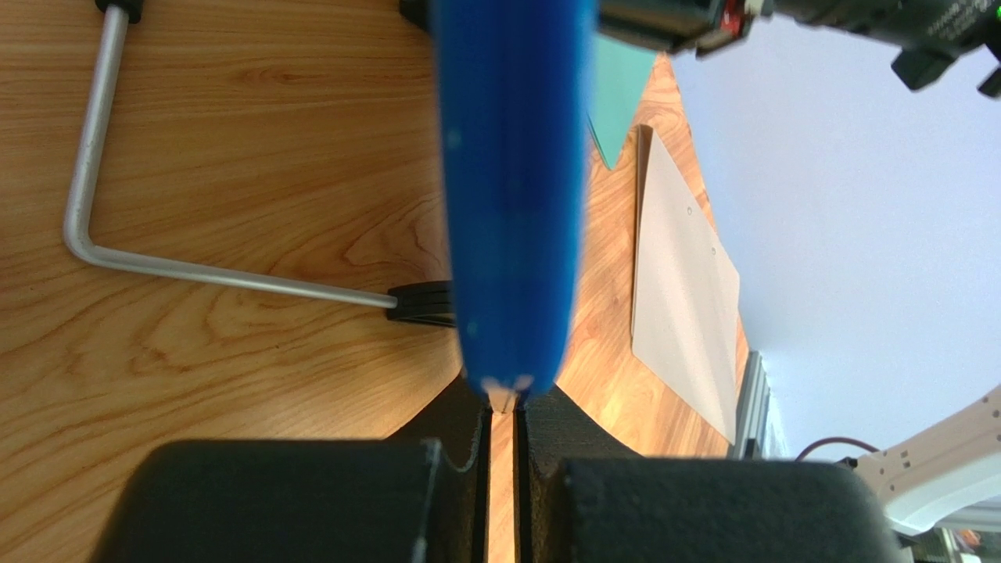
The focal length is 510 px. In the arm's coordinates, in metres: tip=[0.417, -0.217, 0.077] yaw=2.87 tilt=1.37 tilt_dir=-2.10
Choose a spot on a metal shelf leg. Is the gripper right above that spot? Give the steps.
Metal shelf leg: at (88, 152)
Spot straight below the gripper: (361, 377)
Error right in the image ≈ -0.096 m
Error up in the image ≈ 0.042 m
Image right, in the arm's axes = (cos(yaw), sin(yaw)) = (cos(2.87), sin(2.87)) = (-0.963, 0.268)
Image up, in the arm's axes = (-sin(yaw), cos(yaw)) = (-0.268, -0.963)
Move = error right * image right + error up * image up = -0.096 * (-0.963, 0.268) + 0.042 * (-0.268, -0.963) = (0.081, -0.066) m
Target = tip + move = (0.417, -0.217) + (0.081, -0.066) = (0.498, -0.283) m
Length of the move = sqrt(0.081^2 + (-0.066)^2) = 0.104 m
Lined up (within 0.02 m)? 0.104 >= 0.02, so no
